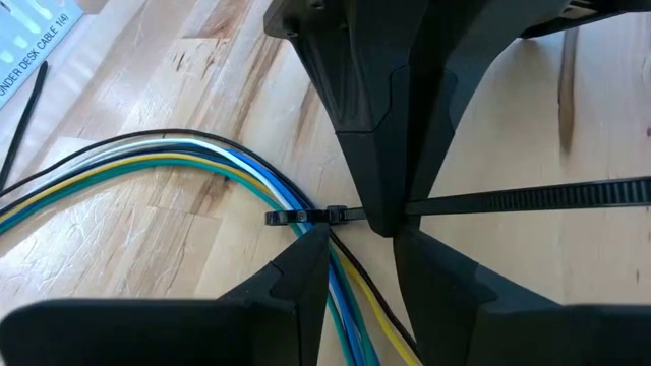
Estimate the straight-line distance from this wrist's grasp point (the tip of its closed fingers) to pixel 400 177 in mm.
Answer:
26

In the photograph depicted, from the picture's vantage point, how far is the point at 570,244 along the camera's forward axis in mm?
115

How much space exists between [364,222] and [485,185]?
5.0cm

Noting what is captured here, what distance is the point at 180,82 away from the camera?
0.202 m

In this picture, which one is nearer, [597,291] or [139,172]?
[597,291]

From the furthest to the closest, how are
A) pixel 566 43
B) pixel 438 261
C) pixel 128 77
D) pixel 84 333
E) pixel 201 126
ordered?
pixel 128 77 → pixel 201 126 → pixel 566 43 → pixel 438 261 → pixel 84 333

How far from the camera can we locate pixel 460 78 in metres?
0.106

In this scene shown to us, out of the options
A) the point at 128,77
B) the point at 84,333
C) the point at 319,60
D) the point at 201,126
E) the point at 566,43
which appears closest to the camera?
the point at 84,333

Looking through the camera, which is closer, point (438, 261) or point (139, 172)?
point (438, 261)

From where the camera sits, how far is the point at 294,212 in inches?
5.54

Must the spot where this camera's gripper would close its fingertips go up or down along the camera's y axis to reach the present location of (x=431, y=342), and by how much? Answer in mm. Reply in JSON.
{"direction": "down", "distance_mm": 19}

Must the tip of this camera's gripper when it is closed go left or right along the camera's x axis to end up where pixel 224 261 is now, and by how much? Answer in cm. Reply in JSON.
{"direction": "left", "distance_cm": 5.8}

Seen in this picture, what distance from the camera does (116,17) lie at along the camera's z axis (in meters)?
0.253

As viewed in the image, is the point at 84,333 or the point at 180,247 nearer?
the point at 84,333

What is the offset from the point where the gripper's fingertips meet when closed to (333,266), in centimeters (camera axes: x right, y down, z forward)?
(-0.8, 1.3, 2.1)

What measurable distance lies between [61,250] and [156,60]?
5.08 inches

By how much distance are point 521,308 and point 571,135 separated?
4.16 inches

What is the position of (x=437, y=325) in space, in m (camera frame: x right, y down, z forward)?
(0.025, 0.032, 0.075)

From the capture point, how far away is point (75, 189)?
0.185 m

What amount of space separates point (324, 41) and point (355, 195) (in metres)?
0.067

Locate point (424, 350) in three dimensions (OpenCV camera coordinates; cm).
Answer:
(2.5, 4.2, 8.4)

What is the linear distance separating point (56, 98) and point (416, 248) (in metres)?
0.261

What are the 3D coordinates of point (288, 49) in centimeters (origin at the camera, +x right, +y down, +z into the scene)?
(-2.3, -8.0, 19.5)

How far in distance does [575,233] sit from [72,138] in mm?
264

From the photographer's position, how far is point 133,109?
0.201 m

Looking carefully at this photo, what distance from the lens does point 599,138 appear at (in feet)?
0.419

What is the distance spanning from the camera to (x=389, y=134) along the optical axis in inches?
4.08
